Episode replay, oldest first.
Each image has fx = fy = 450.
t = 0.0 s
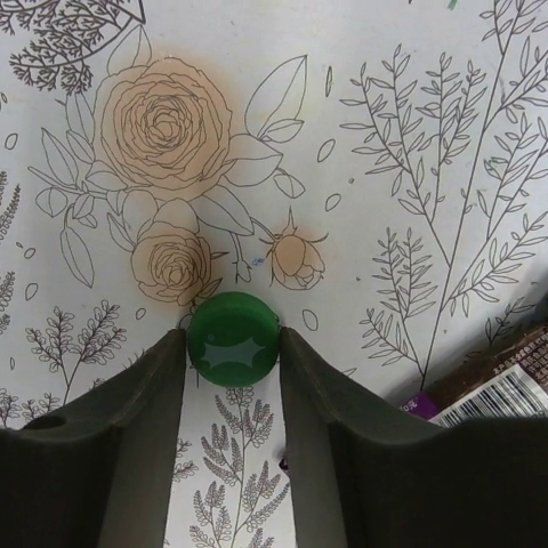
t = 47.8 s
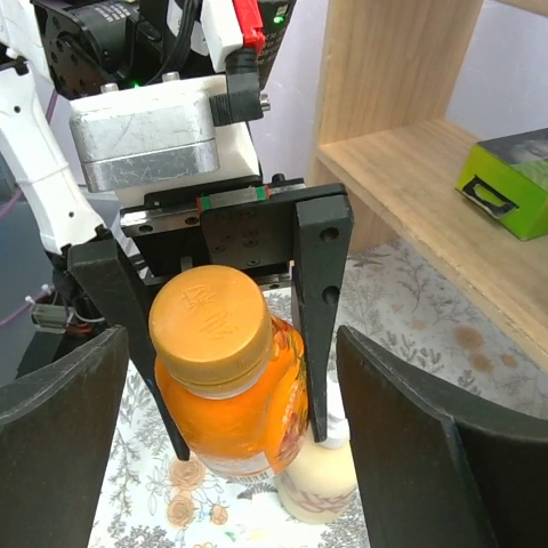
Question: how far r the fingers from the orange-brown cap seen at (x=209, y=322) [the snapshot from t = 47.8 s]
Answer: 1.3 centimeters.

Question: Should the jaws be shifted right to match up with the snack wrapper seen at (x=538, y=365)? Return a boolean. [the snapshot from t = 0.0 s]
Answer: True

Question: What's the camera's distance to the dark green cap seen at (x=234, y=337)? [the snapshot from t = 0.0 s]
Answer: 14.0 centimeters.

